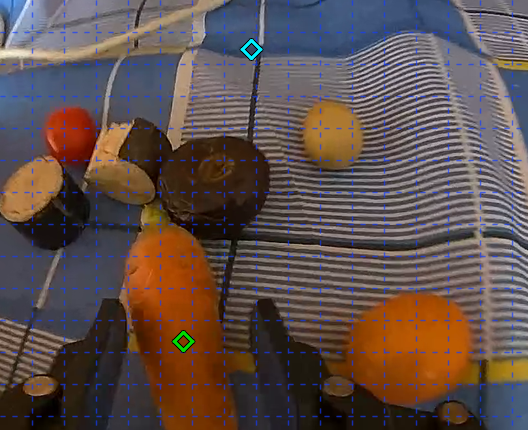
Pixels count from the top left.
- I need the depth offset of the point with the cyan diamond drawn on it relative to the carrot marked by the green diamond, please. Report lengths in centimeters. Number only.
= 9.1
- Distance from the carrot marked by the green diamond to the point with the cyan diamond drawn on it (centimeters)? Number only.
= 15.4
